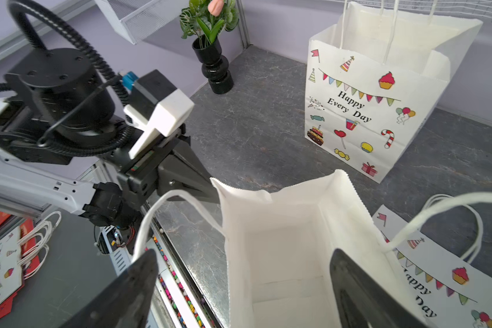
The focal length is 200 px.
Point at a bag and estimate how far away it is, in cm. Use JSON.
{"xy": [377, 83], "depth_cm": 30.4}
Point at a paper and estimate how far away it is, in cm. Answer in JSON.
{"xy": [461, 299], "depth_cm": 32.5}
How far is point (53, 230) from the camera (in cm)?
61.8
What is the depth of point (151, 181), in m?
0.205
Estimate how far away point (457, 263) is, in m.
0.348
